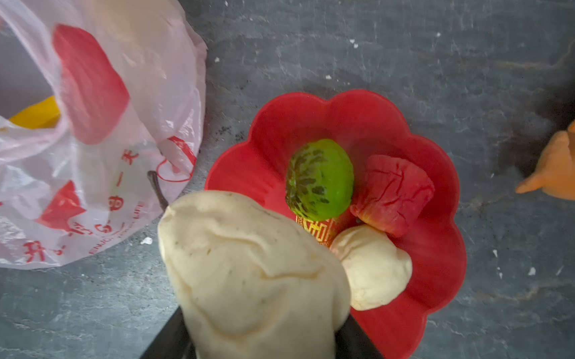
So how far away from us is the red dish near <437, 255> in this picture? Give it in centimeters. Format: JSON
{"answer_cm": 24}
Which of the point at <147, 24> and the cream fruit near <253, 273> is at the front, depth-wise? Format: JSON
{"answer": "cream fruit near <253, 273>"}
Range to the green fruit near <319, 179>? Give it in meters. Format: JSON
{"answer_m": 0.20}
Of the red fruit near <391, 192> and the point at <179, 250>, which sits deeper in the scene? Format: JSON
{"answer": "red fruit near <391, 192>"}
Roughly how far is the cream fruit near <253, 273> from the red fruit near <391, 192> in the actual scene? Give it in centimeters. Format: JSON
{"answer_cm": 17}
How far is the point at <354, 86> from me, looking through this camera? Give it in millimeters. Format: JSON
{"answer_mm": 287}
